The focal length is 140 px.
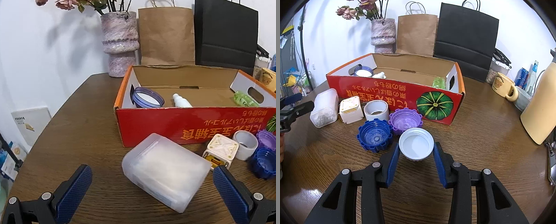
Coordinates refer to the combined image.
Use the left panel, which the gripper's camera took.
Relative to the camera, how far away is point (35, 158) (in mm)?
201

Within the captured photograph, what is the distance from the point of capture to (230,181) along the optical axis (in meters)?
0.071

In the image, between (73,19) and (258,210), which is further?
(73,19)

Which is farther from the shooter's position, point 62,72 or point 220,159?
point 62,72

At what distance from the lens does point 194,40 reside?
457 millimetres

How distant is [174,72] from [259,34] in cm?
56.2

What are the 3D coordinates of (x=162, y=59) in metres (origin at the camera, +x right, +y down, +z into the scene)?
(0.088, -0.195, 0.498)

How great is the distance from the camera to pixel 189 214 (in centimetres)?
11.6

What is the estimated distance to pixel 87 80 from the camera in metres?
0.518

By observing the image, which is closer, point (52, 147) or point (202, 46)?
point (52, 147)

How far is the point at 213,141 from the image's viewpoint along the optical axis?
0.164 m

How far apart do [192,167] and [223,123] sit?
0.093 meters

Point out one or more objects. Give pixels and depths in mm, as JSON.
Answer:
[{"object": "purple cap", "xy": [268, 139], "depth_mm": 167}, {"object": "small cream cube", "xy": [221, 151], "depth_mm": 148}, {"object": "blue cap", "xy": [266, 163], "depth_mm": 141}, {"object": "frosted plastic tub", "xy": [164, 171], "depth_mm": 131}, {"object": "red cardboard box", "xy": [201, 124], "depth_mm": 181}]

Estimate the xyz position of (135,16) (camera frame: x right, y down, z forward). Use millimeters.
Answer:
(-18, -327, 413)

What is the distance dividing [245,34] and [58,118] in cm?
66.4

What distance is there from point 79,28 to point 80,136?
0.499 metres

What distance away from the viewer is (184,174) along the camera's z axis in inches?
4.93

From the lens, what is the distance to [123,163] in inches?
5.75
